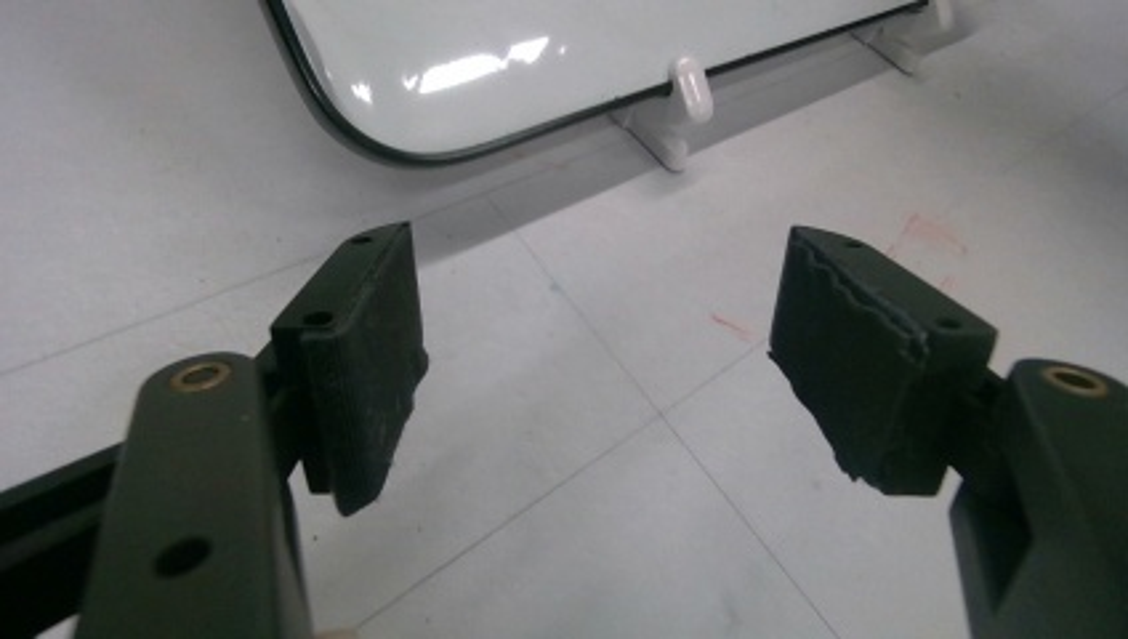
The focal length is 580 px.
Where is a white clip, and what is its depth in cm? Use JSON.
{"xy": [661, 121], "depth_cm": 20.5}
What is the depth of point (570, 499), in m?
0.144
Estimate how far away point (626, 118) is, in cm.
21.9
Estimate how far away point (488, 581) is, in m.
0.130
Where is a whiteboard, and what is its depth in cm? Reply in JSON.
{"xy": [440, 75], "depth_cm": 15.1}
